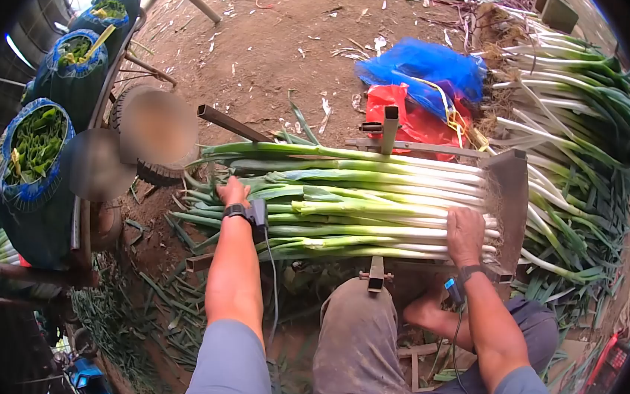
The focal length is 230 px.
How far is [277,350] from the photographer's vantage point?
0.758 metres

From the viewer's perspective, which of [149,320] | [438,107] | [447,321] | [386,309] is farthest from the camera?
[149,320]

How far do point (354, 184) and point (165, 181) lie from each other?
26.74 inches

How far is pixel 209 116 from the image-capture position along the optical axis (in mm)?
434

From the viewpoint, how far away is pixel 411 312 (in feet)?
1.931

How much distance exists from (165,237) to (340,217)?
38.30 inches

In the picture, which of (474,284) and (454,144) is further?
(454,144)

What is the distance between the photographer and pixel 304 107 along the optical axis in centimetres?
84.1

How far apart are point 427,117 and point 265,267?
786mm

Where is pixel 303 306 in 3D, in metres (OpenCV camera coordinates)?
(-0.042, 0.399, 0.766)

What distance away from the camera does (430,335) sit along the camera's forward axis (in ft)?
2.038

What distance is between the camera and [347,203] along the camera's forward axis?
1.697 feet

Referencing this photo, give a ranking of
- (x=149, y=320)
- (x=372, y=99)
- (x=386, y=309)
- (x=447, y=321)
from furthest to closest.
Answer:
(x=149, y=320) > (x=372, y=99) > (x=447, y=321) > (x=386, y=309)

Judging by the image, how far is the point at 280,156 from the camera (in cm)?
63.9

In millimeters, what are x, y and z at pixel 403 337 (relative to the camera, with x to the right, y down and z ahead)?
(314, 483, 644)

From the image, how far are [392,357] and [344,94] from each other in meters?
0.829

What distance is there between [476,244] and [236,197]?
0.558 metres

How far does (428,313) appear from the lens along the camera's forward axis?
1.716ft

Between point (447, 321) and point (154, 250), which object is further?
point (154, 250)

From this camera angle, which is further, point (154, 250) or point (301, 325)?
point (154, 250)

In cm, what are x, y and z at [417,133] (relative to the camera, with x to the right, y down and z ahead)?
(34.2, -21.6, 69.6)

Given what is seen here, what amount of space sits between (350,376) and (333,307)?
0.451 ft

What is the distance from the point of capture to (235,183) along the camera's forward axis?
53.1 cm
